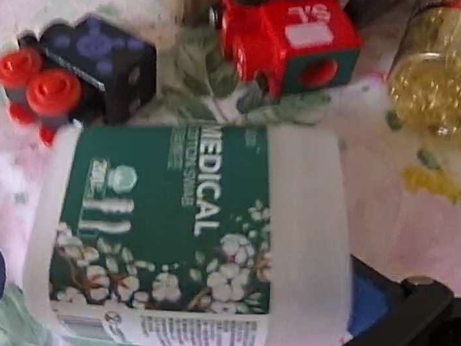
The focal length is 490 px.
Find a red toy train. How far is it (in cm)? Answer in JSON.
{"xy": [291, 39], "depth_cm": 17.9}
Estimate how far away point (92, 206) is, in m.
0.119
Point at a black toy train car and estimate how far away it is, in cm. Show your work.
Position in the image: (87, 71)
Edge pixels: (7, 95), (156, 53)
Apparent size = √((156 − 7)² + (95 − 53)²) = 155 px
Actual size ≈ 5.9 cm
Distance from the camera = focal length × actual size / apparent size = 490 × 5.9 / 155 = 18.7 cm
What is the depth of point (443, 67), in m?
0.155
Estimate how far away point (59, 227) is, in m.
0.117
